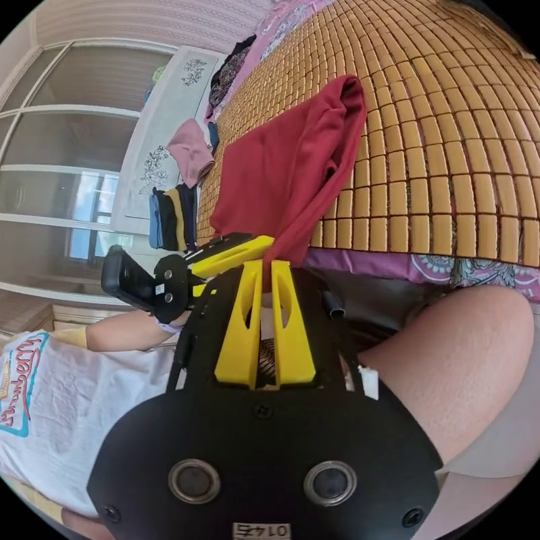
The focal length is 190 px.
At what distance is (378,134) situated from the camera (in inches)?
7.65

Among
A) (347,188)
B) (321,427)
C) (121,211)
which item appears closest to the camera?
(321,427)

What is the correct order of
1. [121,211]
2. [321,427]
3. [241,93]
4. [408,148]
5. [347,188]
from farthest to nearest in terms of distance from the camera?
[121,211], [241,93], [347,188], [408,148], [321,427]

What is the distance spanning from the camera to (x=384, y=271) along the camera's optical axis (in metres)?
0.229

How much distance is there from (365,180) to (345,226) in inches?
2.73

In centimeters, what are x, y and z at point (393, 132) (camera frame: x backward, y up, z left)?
(-17.6, 17.6, -16.2)

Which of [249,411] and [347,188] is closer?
[249,411]

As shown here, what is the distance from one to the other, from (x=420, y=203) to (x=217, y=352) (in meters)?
0.232

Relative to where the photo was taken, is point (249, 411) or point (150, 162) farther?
point (150, 162)

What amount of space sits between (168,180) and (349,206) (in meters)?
1.416

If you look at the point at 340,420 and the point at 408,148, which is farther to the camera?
the point at 408,148

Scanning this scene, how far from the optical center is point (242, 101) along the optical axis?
2.044 ft

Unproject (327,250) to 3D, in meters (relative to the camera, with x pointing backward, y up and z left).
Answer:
(-0.287, 0.030, -0.089)

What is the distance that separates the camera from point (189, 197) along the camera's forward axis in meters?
0.934

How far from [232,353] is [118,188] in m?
1.565

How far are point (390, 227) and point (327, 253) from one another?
4.38 inches

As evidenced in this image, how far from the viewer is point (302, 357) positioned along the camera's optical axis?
6.6cm

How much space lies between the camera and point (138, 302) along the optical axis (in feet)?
0.541

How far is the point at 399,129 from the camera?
16.8cm

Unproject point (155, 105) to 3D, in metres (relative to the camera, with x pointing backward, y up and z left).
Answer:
(-0.996, 1.309, 0.919)

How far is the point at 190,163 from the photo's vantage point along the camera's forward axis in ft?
2.803

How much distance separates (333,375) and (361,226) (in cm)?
21.3

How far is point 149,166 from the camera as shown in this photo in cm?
110.6
